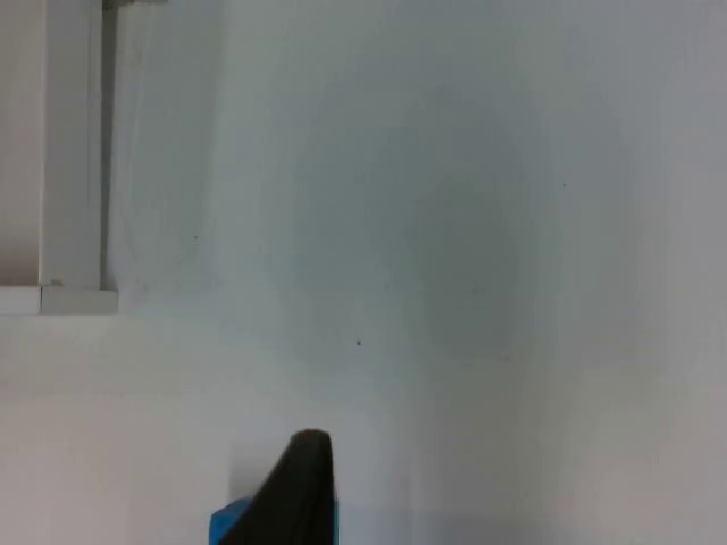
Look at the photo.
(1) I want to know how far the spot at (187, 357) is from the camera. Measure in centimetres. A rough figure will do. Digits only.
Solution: 35
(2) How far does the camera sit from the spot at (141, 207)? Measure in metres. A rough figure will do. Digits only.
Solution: 0.37
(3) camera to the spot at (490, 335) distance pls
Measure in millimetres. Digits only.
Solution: 346
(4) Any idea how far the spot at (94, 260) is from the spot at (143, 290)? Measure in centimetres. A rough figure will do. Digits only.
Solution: 3
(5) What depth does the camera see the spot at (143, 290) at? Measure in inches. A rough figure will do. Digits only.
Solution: 14
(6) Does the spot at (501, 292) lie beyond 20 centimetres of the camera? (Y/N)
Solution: Y
